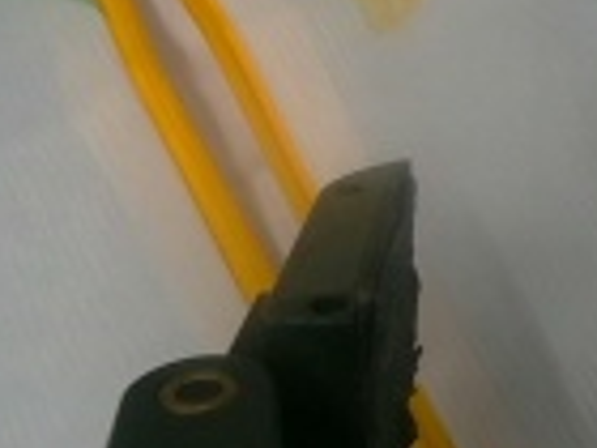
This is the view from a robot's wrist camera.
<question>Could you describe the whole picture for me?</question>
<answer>The photo is a blurry close-up of a dark gripper-like part reaching up from the bottom, with a round, ringed hole near its lower left. Behind it, two long yellow-orange strips run diagonally down from the top left across a pale surface. A faint yellowish patch also shows at the top edge.</answer>
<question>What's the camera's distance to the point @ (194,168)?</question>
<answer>0.147m.</answer>
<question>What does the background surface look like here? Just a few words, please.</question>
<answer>A plain, pale greyish-white surface</answer>
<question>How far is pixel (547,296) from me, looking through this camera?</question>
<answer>0.136m.</answer>
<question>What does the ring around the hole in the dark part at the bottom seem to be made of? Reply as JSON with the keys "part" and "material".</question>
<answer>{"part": "ring around the hole", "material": "brass-coloured metal, by the look of it"}</answer>
